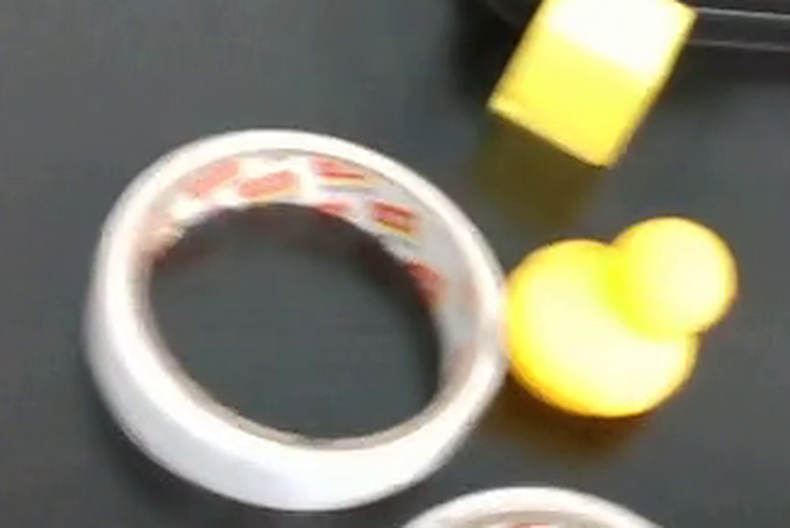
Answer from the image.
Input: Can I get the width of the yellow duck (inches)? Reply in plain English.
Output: The width of the yellow duck is 2.2 in.
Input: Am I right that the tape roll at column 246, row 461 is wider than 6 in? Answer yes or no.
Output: No
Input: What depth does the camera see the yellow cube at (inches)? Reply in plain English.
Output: The range from the camera to the yellow cube is 15.6 in.
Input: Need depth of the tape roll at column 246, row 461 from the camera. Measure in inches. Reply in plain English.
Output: Looking through the camera, the tape roll at column 246, row 461 is about 12.3 in away.
